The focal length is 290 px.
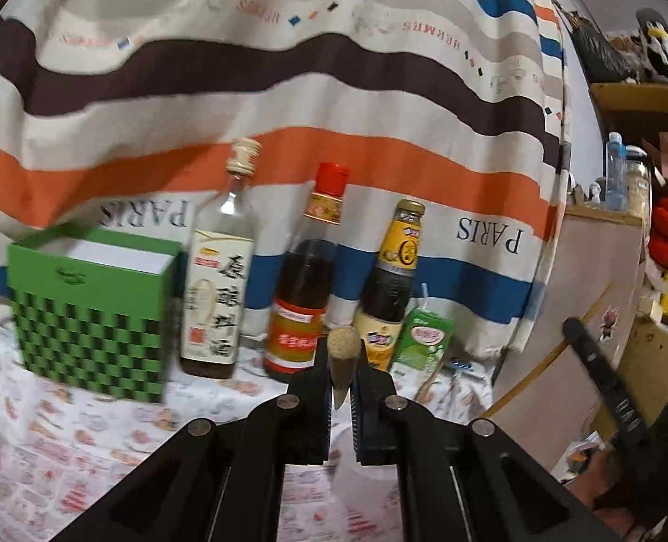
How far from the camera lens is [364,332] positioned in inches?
13.41

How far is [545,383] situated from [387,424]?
17.84 inches

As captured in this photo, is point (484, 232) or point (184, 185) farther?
point (484, 232)

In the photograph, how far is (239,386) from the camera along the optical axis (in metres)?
0.286

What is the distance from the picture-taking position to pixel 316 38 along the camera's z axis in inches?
9.87

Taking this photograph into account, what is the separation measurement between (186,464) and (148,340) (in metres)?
0.187

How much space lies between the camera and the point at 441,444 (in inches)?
2.33

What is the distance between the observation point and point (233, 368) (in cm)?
29.6

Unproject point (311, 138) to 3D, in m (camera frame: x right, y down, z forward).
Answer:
(-0.024, -0.145, 0.286)

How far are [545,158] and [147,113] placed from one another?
1.818 feet

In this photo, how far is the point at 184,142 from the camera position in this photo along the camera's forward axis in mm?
265

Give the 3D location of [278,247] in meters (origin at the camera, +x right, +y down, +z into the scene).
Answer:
(-0.061, -0.026, 0.306)

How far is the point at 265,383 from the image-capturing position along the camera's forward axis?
1.004ft

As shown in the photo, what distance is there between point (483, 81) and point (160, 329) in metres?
0.541

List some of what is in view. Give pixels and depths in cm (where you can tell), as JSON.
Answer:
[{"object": "green drink carton", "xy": [424, 344], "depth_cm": 37.7}, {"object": "clear bottle", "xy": [218, 287]}, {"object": "board", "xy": [593, 287]}, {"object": "red-capped amber bottle", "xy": [306, 287], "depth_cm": 30.3}, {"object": "open green checkered box", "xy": [93, 316], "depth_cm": 17.0}, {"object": "patterned tablecloth", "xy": [60, 450]}]

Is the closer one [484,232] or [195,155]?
[195,155]

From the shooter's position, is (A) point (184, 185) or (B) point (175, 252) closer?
(B) point (175, 252)

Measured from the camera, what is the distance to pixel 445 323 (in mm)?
366
